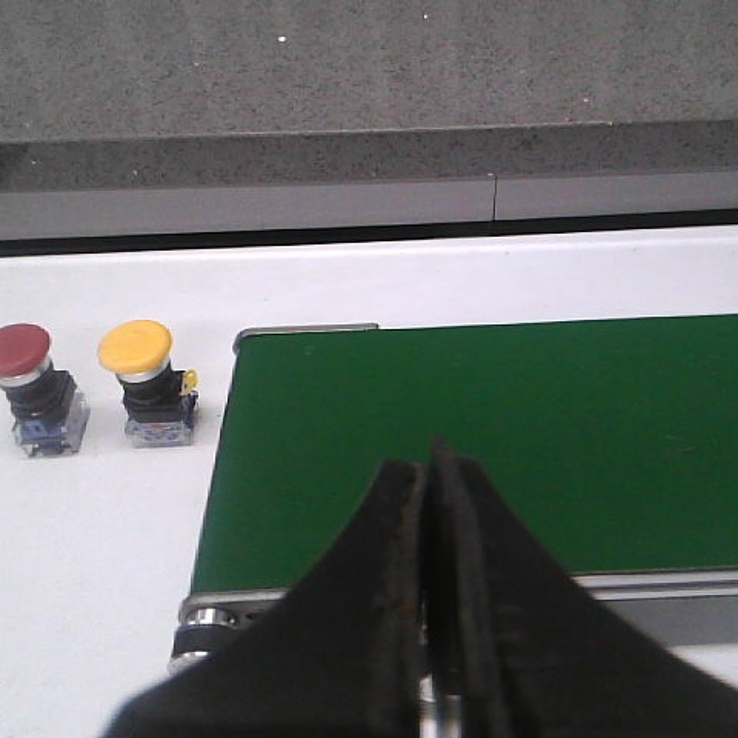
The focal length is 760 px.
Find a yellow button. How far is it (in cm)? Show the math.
Pixel: (136, 346)
Edge pixels: (99, 347), (169, 347)
Span in pixels = 169 - 99 = 70 px
Actual span ≈ 3.6 cm
Distance from the camera = focal length · actual span / span in pixels = 760 · 3.6 / 70 = 39.1 cm
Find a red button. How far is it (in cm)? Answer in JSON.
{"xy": [13, 349], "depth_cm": 40.1}
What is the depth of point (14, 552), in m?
0.399
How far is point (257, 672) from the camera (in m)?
0.059
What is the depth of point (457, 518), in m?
0.091
